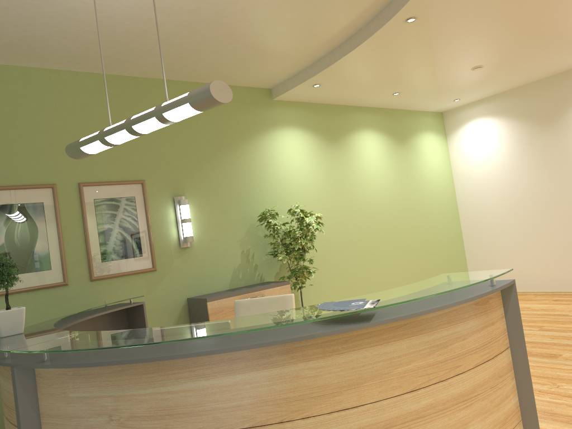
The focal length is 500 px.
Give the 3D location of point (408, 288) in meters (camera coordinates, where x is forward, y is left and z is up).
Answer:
(2.51, -0.62, -0.37)

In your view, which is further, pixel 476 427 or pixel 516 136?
pixel 516 136

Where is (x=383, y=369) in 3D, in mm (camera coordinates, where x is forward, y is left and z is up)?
(2145, -422, -671)

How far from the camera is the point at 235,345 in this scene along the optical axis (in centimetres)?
201

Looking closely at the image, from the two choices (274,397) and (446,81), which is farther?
(446,81)

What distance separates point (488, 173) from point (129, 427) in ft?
25.5

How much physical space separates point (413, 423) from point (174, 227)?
3.93 m

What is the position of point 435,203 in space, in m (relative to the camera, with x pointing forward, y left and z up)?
(8.60, -2.59, 0.20)

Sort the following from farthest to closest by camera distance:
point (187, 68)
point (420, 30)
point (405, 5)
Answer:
point (187, 68), point (420, 30), point (405, 5)

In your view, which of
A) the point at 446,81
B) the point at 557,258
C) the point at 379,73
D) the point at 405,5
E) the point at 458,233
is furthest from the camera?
the point at 458,233

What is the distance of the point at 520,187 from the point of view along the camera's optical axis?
8076 millimetres

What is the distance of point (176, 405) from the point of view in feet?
6.76

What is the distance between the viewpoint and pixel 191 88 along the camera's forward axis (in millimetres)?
5934

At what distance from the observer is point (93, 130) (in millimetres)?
5159

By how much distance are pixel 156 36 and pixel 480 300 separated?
12.1 feet

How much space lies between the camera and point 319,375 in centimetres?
207

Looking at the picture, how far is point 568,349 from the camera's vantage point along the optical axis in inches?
192

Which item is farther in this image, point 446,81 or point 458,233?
point 458,233

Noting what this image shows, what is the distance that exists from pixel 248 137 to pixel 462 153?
4.40 meters

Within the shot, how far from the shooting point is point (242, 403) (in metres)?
2.04

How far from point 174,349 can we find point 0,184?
340 cm

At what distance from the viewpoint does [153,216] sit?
17.9 ft

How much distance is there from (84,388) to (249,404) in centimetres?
75
